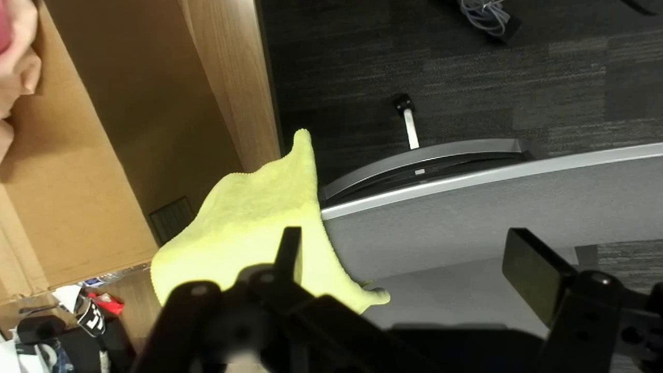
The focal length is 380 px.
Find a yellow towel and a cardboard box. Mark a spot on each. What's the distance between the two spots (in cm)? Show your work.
Yellow towel: pixel (263, 201), depth ≈ 31.4 cm
Cardboard box: pixel (120, 156), depth ≈ 38.7 cm
Gap in the image plane ≈ 16.4 cm
Depth gap = 38.7 - 31.4 = 7.3 cm
Total distance = sqrt(gap in the image plane^2 + depth gap^2) = sqrt(16.4^2 + 7.3^2) = 18.0 cm
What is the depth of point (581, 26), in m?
1.135
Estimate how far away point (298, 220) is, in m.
0.273
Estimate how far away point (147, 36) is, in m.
0.491
